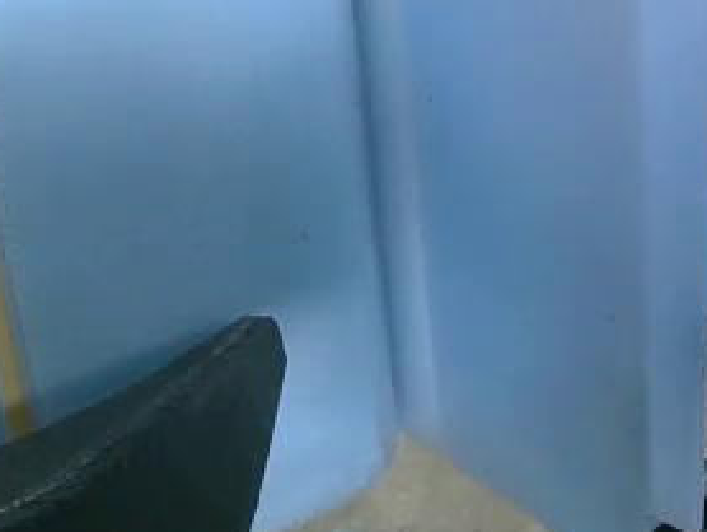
Point (370, 378) lies at roughly 17.9 cm from the camera.
The Euclidean distance from point (542, 62) to point (8, 495) measures 8.2 cm.
Looking at point (8, 495) and point (321, 309), the camera sits closer to point (8, 495).
From the viewpoint of this photo, point (354, 3) is 15.2 cm away.
Seen from the camera, point (542, 62) lies at a depth of 13.1 cm.
From the viewpoint of this photo, point (408, 518) is 21.4 cm away.
